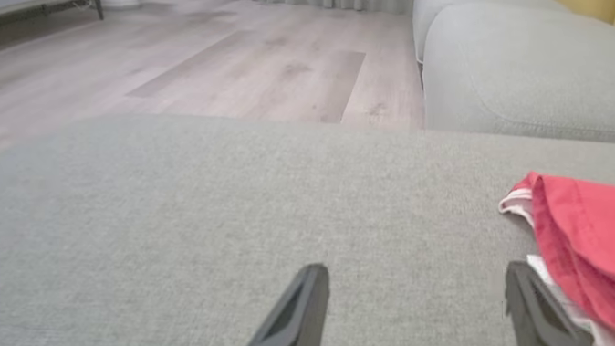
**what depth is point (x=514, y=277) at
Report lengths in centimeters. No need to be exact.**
10 cm.

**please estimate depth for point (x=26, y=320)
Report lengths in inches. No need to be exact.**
8 in.

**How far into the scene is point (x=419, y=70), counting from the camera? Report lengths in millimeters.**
1958 mm.

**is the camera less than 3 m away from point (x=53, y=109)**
Yes.

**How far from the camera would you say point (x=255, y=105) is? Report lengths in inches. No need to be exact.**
63 in.

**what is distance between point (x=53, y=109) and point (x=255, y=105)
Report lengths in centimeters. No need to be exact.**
58 cm.

